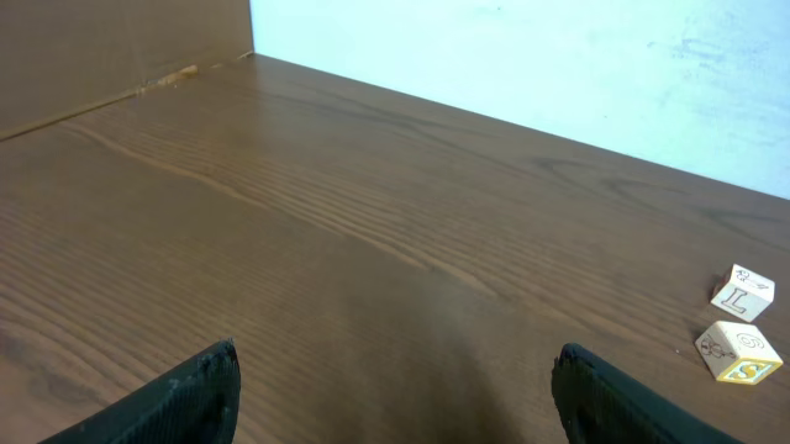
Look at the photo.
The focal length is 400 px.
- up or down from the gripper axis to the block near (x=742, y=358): down
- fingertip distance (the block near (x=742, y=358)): 29.1 centimetres
